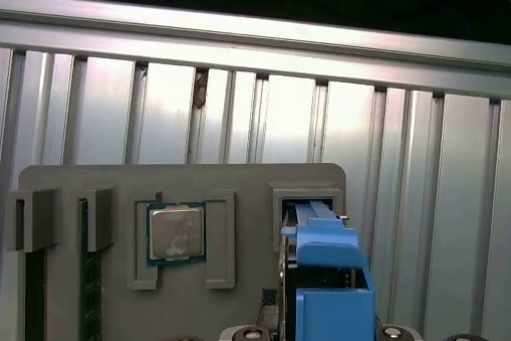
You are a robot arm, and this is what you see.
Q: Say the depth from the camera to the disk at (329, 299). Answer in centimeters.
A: Around 10.5 cm.
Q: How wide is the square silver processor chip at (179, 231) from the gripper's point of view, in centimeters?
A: About 3.2 cm.
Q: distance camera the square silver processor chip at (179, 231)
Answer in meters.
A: 0.243 m.
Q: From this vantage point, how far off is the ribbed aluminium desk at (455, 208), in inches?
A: That's 10.6 in.
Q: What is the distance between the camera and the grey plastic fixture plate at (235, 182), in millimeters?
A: I'd say 252 mm.
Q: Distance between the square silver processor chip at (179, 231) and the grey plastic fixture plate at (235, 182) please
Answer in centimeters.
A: It's about 4.5 cm.
